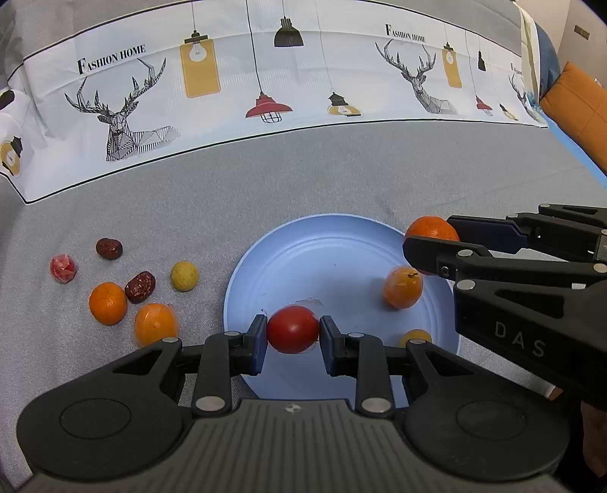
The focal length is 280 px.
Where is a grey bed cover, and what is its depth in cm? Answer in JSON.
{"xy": [342, 175], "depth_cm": 35.3}
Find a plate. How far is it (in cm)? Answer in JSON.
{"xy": [334, 250], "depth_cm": 27.4}
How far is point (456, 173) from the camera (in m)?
0.385
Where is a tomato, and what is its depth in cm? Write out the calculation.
Pixel: (292, 329)
Opposite edges: (293, 304), (293, 354)
Size in the image = 354 - 304 = 50 px
Physical size ≈ 2.6 cm
Depth = focal length · physical size / size in the image = 280 · 2.6 / 50 = 14.6 cm
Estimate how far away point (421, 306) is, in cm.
24.2
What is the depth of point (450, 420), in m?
0.049
